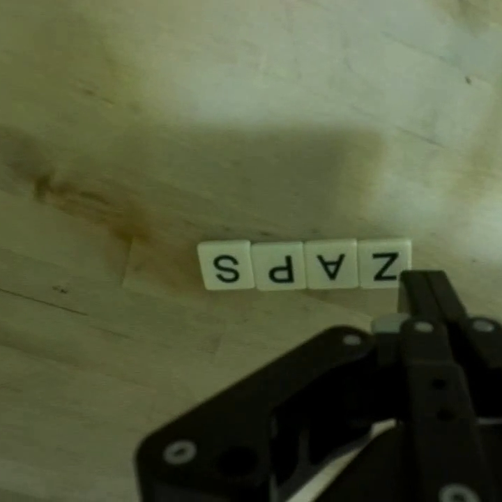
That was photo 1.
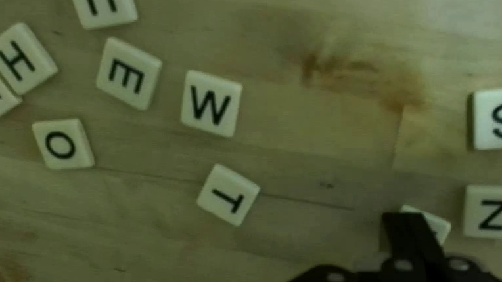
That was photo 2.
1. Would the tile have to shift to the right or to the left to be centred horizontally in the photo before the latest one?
left
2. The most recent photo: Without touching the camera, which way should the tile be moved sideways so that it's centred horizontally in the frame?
right
